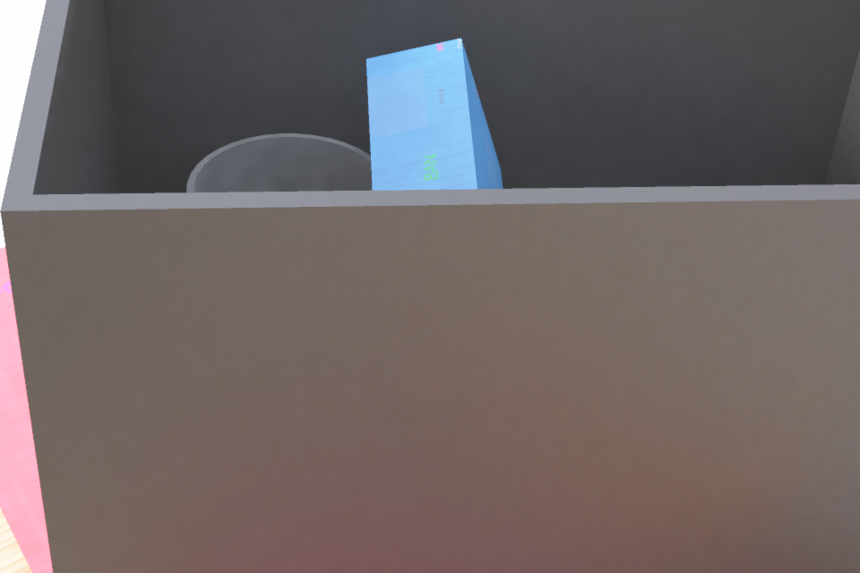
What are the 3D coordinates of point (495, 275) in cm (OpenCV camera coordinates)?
(2.1, -0.4, 46.5)

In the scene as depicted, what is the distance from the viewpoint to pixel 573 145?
2.427 feet

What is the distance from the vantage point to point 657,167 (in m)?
0.75

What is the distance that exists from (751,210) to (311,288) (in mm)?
140

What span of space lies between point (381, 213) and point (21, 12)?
2.50 meters

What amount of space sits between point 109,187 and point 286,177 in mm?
81

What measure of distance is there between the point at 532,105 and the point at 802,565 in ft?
0.88

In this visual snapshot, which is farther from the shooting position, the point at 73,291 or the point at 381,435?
the point at 381,435

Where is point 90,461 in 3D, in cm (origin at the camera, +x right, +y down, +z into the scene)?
(-11.4, 5.9, 49.5)

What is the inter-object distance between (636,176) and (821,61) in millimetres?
107

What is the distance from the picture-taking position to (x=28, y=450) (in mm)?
663

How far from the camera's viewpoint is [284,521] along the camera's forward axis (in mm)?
523

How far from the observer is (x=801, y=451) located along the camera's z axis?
20.83 inches

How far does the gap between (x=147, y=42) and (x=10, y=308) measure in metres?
0.16

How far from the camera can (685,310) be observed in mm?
483

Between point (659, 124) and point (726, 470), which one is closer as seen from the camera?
point (726, 470)

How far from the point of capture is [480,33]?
696 millimetres

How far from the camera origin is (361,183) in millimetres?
676

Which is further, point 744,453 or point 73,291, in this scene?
point 744,453

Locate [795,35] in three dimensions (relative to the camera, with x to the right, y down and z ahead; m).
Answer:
(0.177, -0.122, 0.715)

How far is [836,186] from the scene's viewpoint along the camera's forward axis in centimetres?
46.7

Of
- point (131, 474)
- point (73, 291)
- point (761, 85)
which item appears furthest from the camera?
point (761, 85)

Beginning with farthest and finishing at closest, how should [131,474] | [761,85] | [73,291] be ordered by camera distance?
[761,85] > [131,474] > [73,291]
